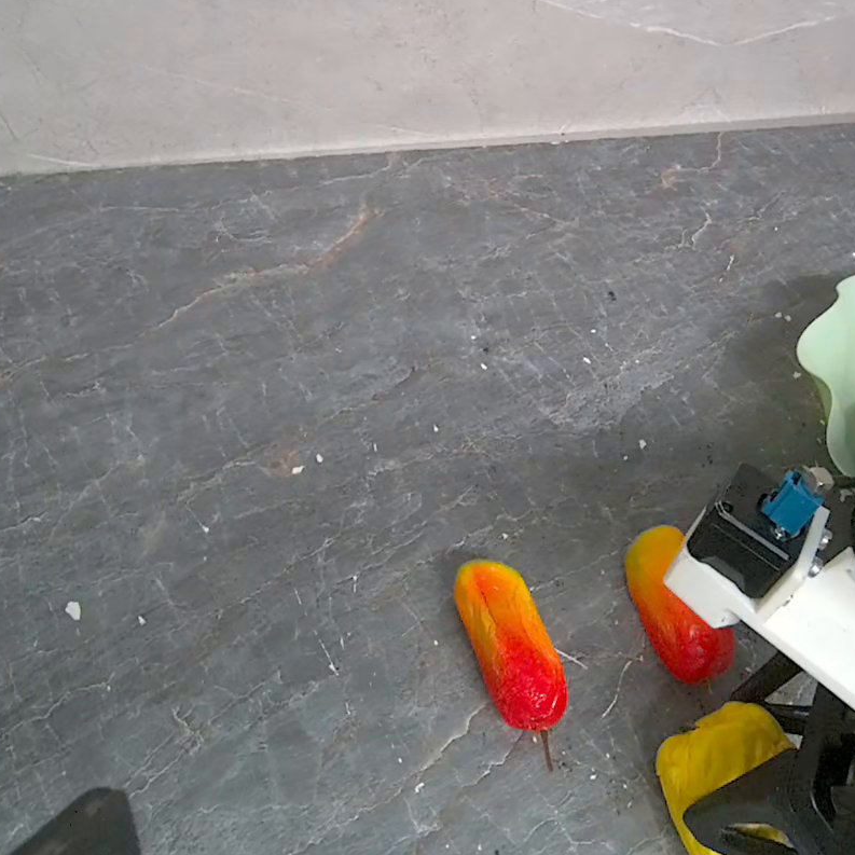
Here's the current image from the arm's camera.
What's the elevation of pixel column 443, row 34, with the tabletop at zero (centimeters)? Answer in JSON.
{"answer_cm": 8.2}
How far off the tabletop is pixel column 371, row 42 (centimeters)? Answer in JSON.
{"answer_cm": 7.8}
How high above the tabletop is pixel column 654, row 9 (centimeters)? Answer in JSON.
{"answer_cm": 9.4}
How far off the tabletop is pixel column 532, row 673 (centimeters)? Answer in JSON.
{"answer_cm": 3.2}
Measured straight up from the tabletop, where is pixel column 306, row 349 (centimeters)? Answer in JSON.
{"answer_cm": 0.0}
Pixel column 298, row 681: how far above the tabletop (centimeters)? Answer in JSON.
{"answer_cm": 0.0}
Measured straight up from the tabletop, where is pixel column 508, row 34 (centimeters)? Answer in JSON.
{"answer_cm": 8.0}
